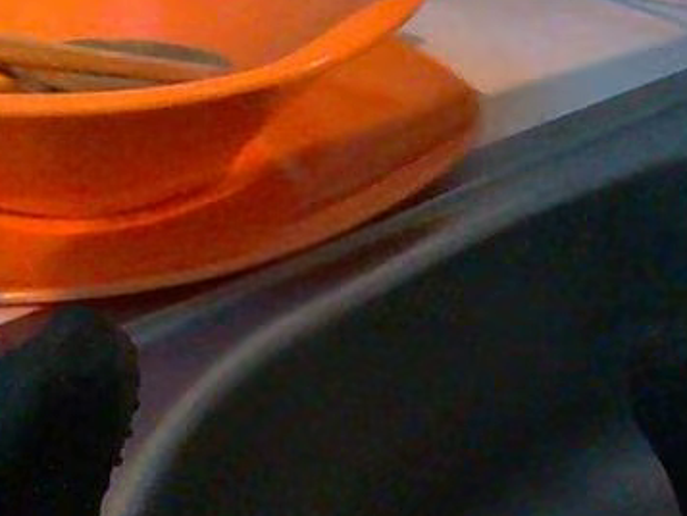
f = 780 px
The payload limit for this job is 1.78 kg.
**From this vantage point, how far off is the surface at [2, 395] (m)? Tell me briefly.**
I'd say 0.074m.

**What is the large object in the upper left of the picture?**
It is an orange bowl.

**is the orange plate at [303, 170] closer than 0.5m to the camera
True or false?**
True.

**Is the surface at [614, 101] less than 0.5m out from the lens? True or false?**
True.

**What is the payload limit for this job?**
The payload limit is 1.78 kg.

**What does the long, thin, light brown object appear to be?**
A wooden stick or utensil handle

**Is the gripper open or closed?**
It looks open.

